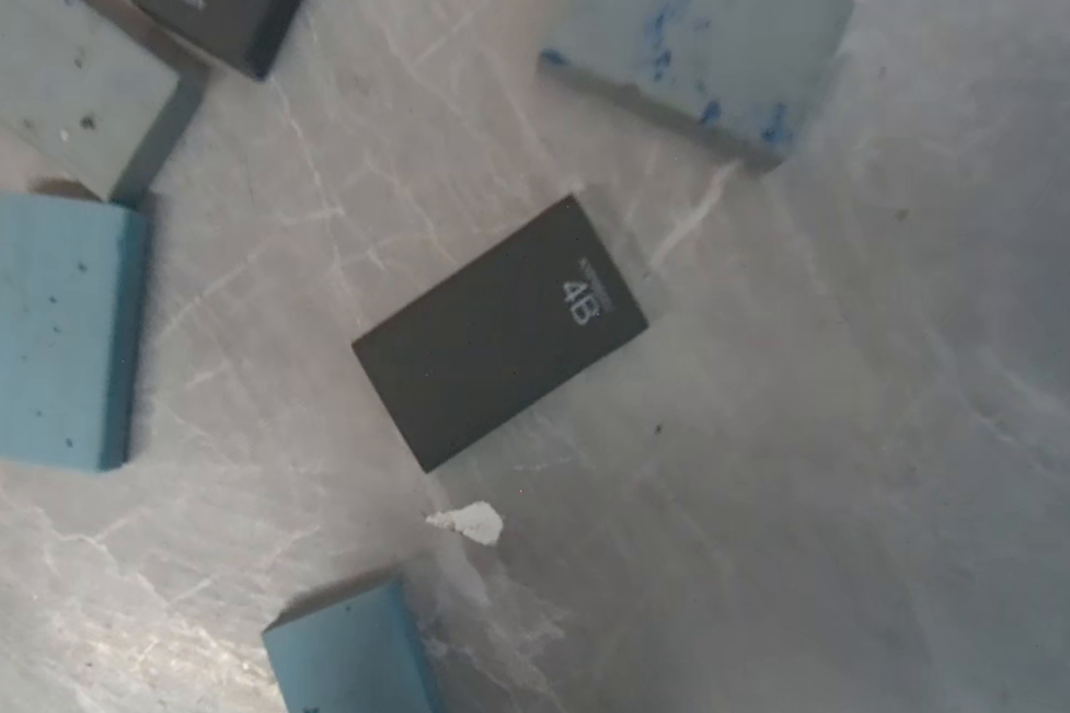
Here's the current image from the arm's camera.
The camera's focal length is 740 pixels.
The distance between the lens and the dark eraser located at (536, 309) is 12 cm.
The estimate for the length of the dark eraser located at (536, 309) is 4 cm.
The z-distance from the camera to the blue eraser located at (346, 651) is 13 cm.
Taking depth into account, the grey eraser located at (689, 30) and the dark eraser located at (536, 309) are 5 cm apart.
